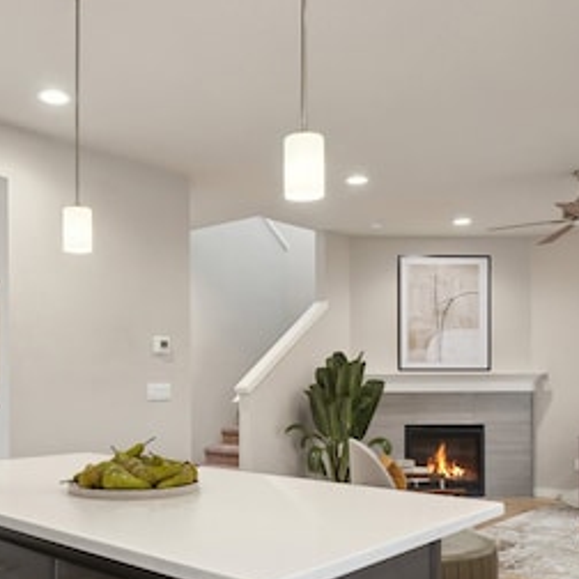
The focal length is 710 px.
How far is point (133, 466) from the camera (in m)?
1.947
